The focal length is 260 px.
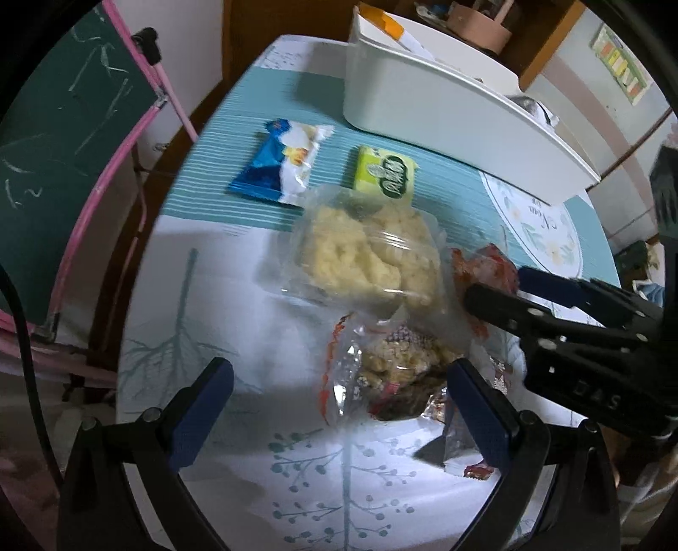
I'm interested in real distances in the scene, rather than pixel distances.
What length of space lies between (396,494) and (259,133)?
0.263m

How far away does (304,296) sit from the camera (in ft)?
0.434

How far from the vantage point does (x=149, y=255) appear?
0.410ft

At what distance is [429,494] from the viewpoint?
0.364 feet

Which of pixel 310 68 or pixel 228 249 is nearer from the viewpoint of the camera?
pixel 228 249

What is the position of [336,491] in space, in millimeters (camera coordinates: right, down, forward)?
(0, 106, 105)

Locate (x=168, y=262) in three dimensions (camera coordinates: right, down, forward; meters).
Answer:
(-0.097, -0.014, 0.127)

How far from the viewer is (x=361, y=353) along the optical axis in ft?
0.352

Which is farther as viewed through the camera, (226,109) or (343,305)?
(226,109)

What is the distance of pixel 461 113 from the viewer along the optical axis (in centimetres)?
15.7

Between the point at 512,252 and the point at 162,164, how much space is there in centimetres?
121.4

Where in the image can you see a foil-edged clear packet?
(394,373)

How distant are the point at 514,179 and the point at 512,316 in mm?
206

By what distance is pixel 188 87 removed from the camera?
0.793 metres

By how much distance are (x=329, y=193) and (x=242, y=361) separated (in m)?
0.099

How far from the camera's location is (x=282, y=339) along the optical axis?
0.128m

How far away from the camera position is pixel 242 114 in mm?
180

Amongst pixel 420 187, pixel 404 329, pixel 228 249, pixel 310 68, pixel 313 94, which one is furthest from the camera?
pixel 310 68
